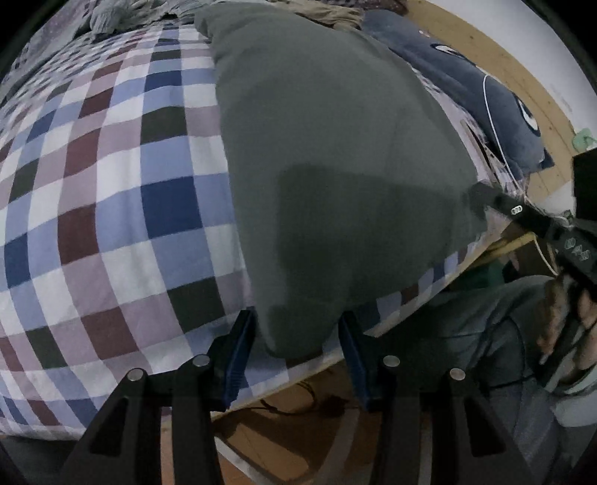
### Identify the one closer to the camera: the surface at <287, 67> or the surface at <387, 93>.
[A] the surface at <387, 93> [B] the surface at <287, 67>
[B] the surface at <287, 67>

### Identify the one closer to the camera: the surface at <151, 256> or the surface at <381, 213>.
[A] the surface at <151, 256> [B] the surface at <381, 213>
[A] the surface at <151, 256>

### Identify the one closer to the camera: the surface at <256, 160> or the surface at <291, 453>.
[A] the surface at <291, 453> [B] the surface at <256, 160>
[B] the surface at <256, 160>

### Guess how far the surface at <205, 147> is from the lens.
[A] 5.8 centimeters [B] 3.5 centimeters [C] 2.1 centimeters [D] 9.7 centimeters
[D] 9.7 centimeters

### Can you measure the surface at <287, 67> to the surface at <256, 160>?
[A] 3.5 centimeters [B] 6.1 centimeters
[B] 6.1 centimeters

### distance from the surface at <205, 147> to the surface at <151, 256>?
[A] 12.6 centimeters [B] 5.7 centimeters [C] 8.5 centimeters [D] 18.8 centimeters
[B] 5.7 centimeters

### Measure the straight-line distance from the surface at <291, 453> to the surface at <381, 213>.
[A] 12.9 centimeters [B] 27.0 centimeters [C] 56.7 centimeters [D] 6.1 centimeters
[C] 56.7 centimeters

